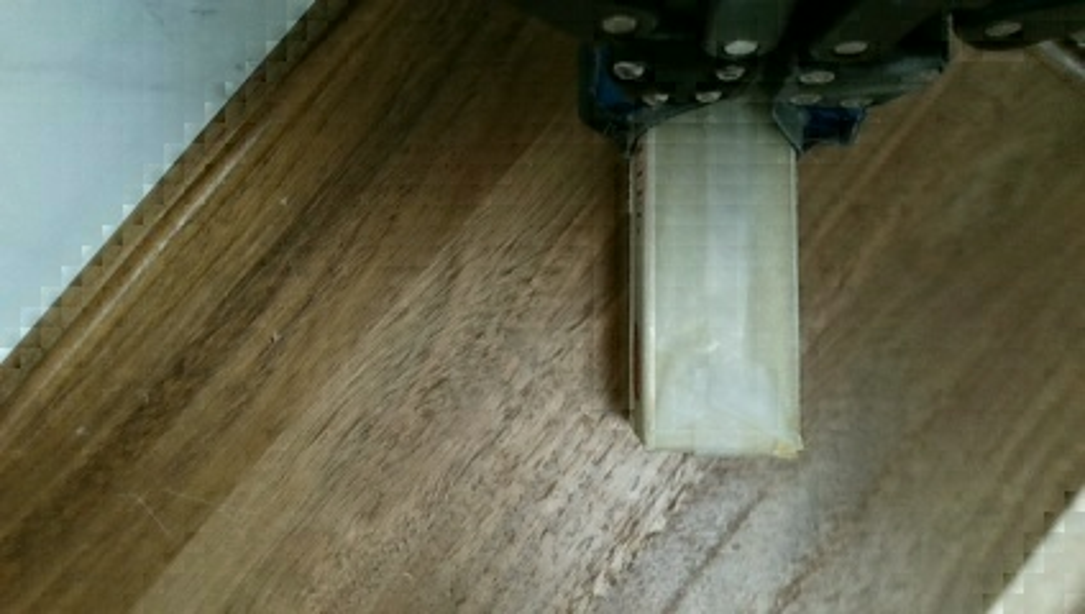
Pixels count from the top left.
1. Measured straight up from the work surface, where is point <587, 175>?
0.000 m
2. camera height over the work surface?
0.200 m
